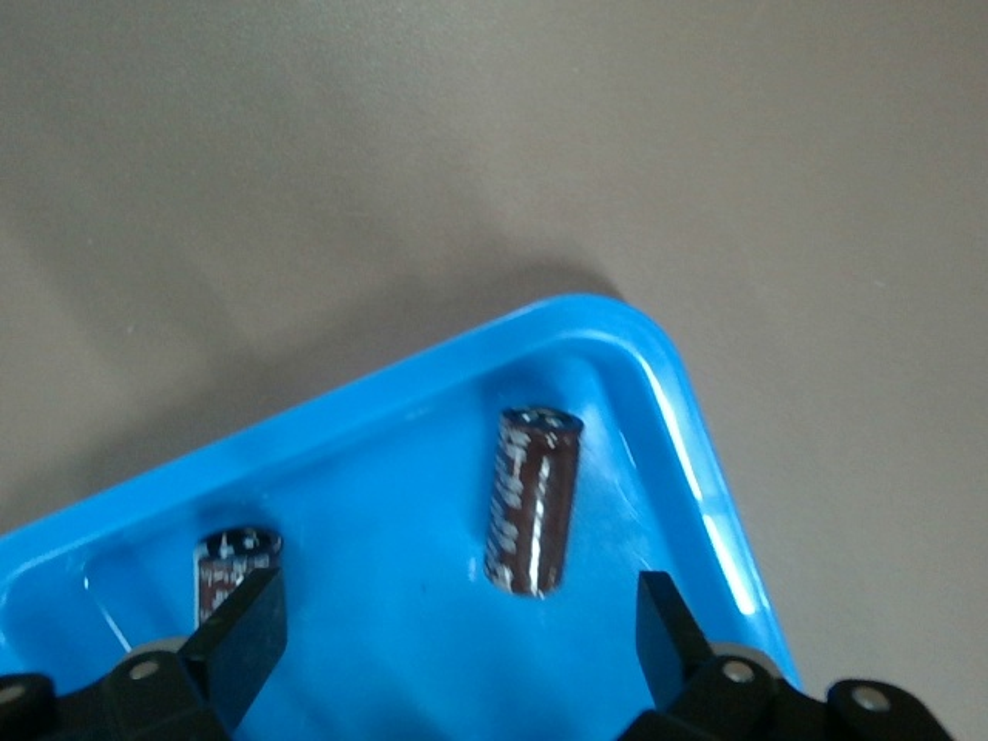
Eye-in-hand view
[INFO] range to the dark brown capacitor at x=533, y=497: 19.4 cm
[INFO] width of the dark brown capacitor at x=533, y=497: 2.7 cm
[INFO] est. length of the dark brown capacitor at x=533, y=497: 6.3 cm
